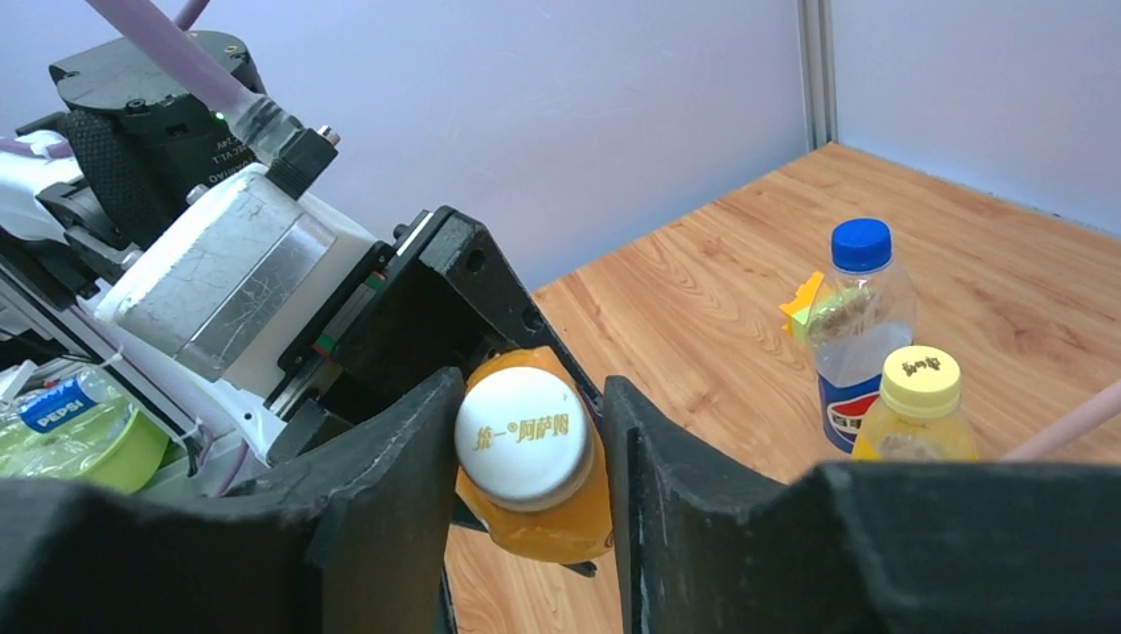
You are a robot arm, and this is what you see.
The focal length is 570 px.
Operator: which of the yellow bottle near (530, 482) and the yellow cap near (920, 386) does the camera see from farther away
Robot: Looks like the yellow cap.
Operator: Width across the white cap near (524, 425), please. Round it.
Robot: Probably around 1 in.
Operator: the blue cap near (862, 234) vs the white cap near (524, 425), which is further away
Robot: It's the blue cap.
